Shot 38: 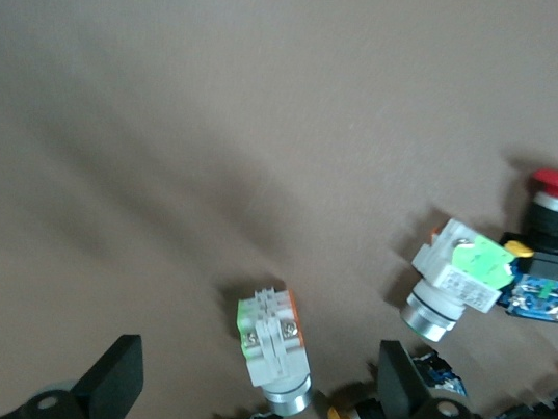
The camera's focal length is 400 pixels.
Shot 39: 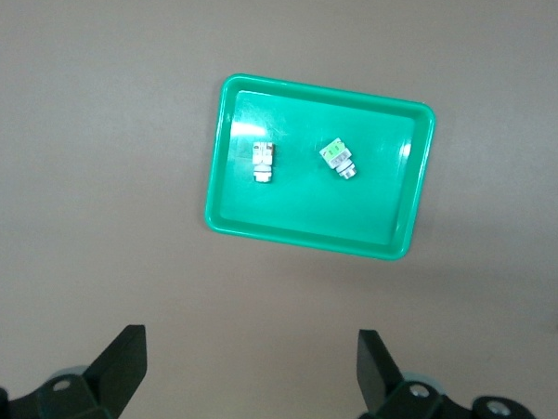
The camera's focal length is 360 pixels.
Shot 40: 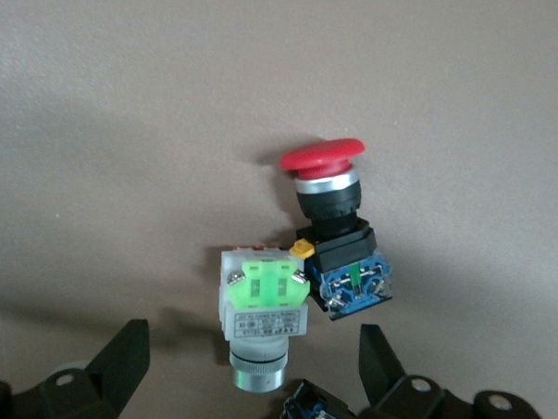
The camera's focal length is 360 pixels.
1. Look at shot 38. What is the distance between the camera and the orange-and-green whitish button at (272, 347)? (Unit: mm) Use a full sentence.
Relative to the camera, the orange-and-green whitish button at (272, 347) sits at a depth of 195 millimeters.
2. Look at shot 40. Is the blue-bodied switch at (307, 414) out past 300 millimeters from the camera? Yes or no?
No
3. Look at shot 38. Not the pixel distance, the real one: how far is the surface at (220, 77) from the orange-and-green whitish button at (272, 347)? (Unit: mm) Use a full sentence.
The estimated distance from the orange-and-green whitish button at (272, 347) to the surface at (220, 77) is 133 millimeters.
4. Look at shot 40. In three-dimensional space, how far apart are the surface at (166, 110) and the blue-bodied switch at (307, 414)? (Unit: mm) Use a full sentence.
The distance of the surface at (166, 110) from the blue-bodied switch at (307, 414) is about 160 millimeters.
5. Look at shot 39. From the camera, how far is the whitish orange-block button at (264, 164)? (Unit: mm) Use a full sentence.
The whitish orange-block button at (264, 164) is at a depth of 561 millimeters.
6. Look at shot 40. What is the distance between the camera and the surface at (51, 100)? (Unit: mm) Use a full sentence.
The photo places the surface at (51, 100) at a depth of 148 millimeters.
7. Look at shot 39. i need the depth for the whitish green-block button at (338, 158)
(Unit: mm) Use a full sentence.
The whitish green-block button at (338, 158) has a depth from the camera of 565 millimeters.
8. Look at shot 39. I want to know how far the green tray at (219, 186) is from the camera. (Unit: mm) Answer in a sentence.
The distance between the camera and the green tray at (219, 186) comes out to 594 millimeters.
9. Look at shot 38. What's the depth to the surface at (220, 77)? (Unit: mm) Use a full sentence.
The z-distance from the camera to the surface at (220, 77) is 196 millimeters.
